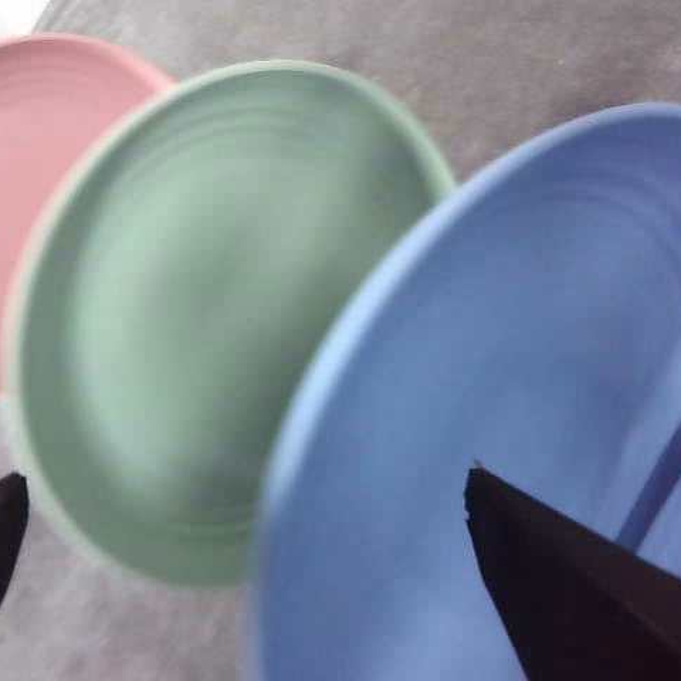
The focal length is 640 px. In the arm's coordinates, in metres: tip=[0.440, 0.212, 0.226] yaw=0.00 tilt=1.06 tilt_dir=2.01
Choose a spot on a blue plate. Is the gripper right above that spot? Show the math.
Blue plate: pixel (504, 413)
Where the gripper would land: (535, 614)
Error right in the image ≈ 0.034 m, ignoring height (the point only appears left of the landing spot because of the viewpoint)
Error up in the image ≈ 0.031 m
Image right, in the arm's axes = (cos(yaw), sin(yaw)) = (cos(0.00), sin(0.00)) = (1.000, 0.000)
Image up, in the arm's axes = (-sin(yaw), cos(yaw)) = (0.000, 1.000)
Move = error right × image right + error up × image up = 0.034 × (1.000, 0.000) + 0.031 × (0.000, 1.000) = (0.034, 0.031) m
New position = tip + move = (0.440, 0.212) + (0.034, 0.031) = (0.474, 0.243) m
Length of the move = √(0.034² + 0.031²) = 0.046 m
Lined up (within 0.02 m)? 0.046 ≥ 0.02, so no
